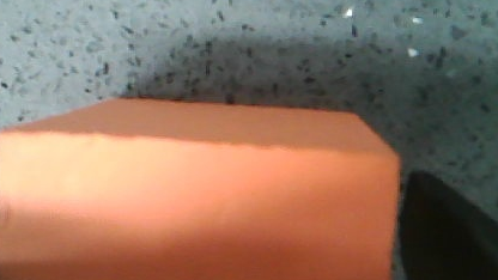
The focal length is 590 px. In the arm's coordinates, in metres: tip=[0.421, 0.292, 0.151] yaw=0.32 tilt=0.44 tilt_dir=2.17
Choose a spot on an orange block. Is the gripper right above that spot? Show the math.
Orange block: at (190, 232)
Spot straight below the gripper: (243, 223)
Offset right in the picture ≈ -0.003 m
Offset up in the picture ≈ 0.005 m
Picture right, in the arm's axes = (cos(yaw), sin(yaw)) = (cos(0.32), sin(0.32)) = (0.949, 0.315)
Picture up, in the arm's axes = (-sin(yaw), cos(yaw)) = (-0.315, 0.949)
Move = offset right × picture right + offset up × picture up = -0.003 × (0.949, 0.315) + 0.005 × (-0.315, 0.949) = (-0.004, 0.004) m
Target = tip + move = (0.421, 0.292) + (-0.004, 0.004) = (0.417, 0.296) m
Distance to move = √((-0.004)² + 0.004²) = 0.006 m
Lined up (within 0.02 m)? 0.006 < 0.02, so yes
